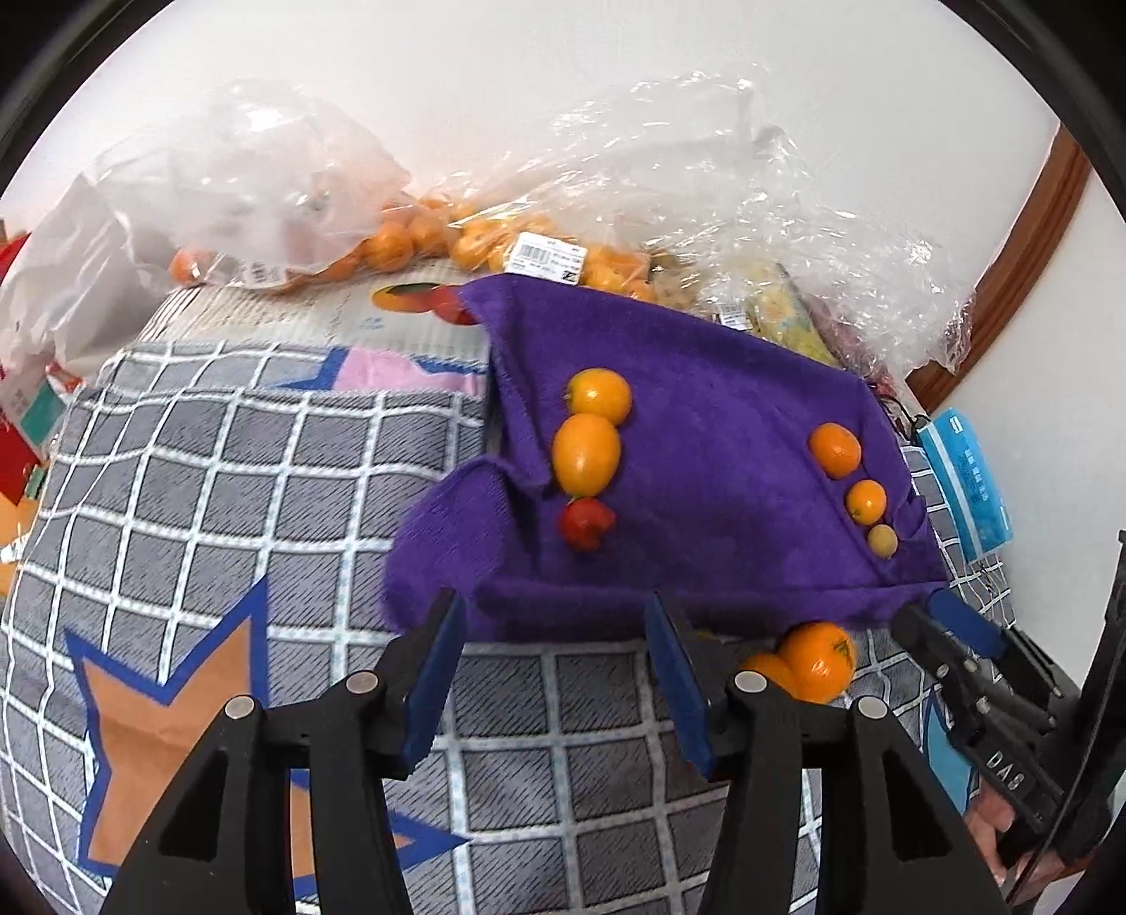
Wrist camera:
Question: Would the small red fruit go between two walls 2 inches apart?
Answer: Yep

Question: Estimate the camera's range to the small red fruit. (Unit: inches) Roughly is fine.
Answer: 7 inches

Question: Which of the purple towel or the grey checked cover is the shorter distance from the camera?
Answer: The grey checked cover

